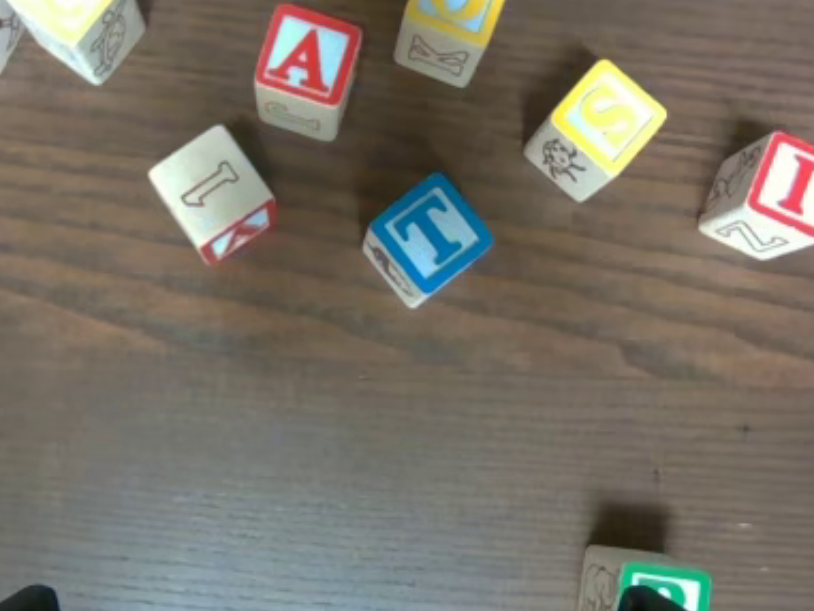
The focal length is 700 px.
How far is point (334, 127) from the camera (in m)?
0.240
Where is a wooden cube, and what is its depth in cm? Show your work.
Pixel: (426, 242)
Edge pixels: (395, 203), (454, 277)
Size in pixels = √((454 − 395)² + (277 − 203)²) = 95 px
Physical size ≈ 3.0 cm
Distance = focal length × physical size ÷ size in pixels = 700 × 3.0 ÷ 95 = 22.1 cm
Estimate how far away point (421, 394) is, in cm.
25.2
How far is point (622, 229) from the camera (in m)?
0.258
